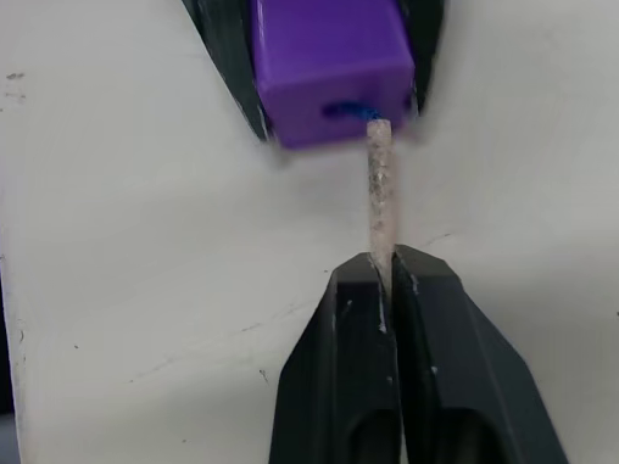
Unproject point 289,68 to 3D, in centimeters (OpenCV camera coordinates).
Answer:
(-0.4, -3.1, 9.0)

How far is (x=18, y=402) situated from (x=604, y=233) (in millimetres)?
126

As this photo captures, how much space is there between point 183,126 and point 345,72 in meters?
0.04

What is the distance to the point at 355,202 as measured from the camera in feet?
0.34

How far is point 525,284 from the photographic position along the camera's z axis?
9.5 centimetres

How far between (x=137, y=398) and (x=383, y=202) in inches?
2.50

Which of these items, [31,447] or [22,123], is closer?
[31,447]

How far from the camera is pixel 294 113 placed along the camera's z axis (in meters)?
0.10

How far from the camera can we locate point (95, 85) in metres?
0.12

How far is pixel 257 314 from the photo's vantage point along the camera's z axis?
99mm

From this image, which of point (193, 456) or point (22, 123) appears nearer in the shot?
point (193, 456)

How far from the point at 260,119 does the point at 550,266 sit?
6.8cm

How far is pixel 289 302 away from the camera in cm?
9.9

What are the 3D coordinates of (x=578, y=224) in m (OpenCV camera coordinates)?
(0.057, -0.002, 0.098)

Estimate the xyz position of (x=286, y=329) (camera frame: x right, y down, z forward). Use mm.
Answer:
(-5, 20, 98)

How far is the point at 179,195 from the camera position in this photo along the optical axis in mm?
109

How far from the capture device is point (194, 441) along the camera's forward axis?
93 mm

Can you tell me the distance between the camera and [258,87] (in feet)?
0.30
